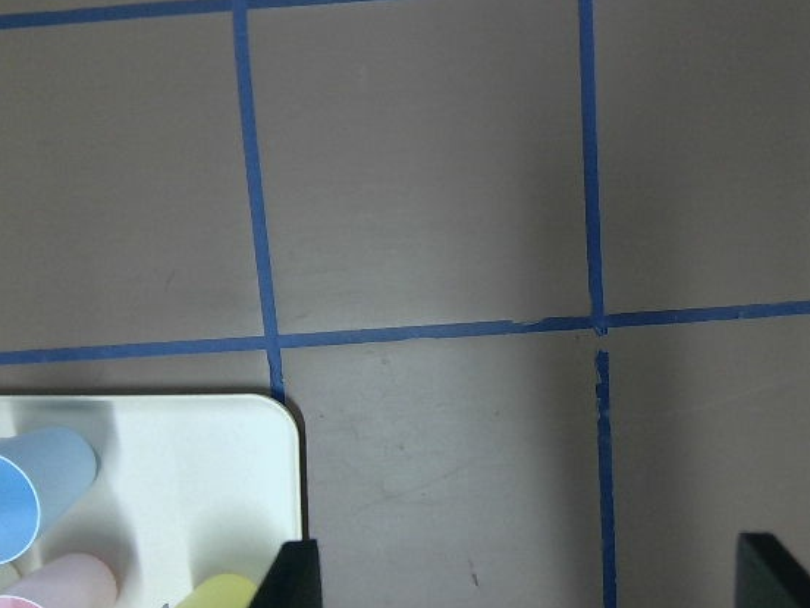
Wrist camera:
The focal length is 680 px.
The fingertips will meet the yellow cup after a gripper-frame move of nineteen centimetres left, eighteen centimetres down and thirty centimetres forward.
